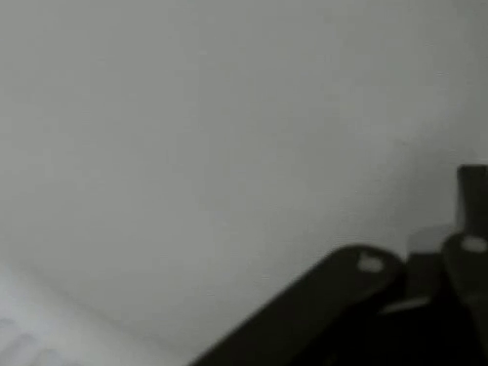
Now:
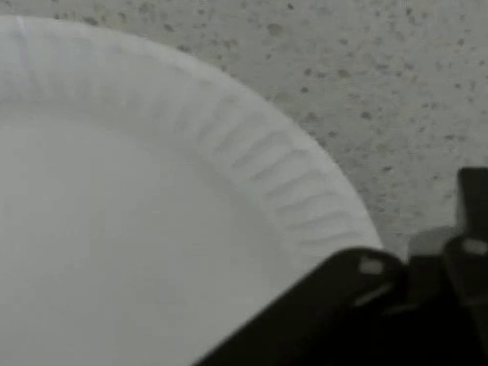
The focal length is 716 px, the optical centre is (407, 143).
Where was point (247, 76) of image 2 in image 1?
out of view
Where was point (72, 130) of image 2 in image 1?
out of view
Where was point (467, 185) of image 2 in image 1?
on the gripper
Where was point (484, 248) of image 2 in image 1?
on the gripper
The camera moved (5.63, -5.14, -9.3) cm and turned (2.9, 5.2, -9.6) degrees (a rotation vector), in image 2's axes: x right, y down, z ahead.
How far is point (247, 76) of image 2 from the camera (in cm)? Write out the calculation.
Match in image 1: out of view, so can't triangulate
Depth: about 23.4 cm
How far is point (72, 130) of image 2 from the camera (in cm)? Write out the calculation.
Match in image 1: out of view, so can't triangulate
Depth: about 23.5 cm
